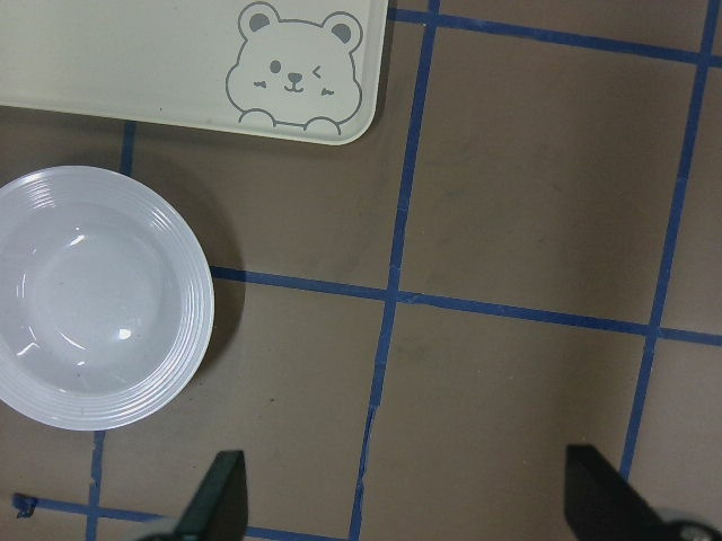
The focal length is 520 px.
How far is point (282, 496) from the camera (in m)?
0.49
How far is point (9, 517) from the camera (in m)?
0.49
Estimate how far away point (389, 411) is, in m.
0.48
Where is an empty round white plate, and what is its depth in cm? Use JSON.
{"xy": [96, 295], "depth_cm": 46.2}
